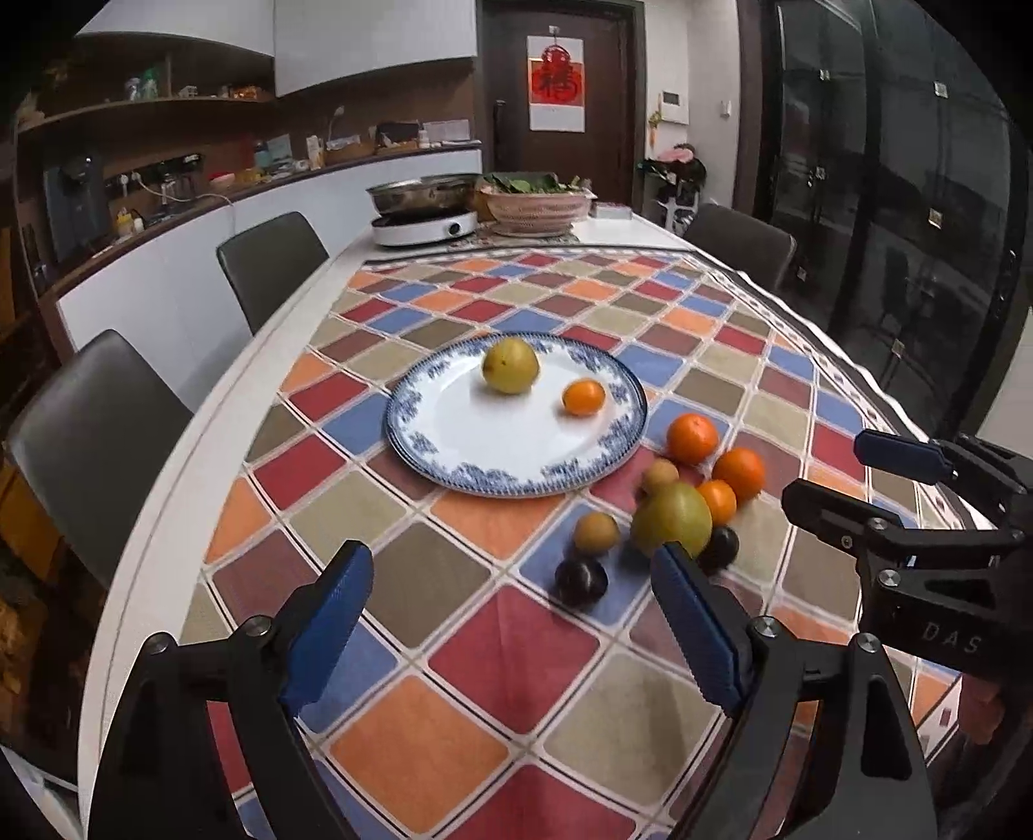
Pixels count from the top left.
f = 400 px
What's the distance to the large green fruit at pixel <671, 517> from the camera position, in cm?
About 20.0 cm

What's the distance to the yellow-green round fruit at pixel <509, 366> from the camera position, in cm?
About 32.1 cm

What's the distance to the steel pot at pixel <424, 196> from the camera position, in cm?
About 71.2 cm

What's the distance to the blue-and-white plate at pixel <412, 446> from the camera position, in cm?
About 29.3 cm

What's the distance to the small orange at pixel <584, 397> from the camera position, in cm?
About 31.2 cm

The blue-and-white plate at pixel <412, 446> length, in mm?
About 218 mm

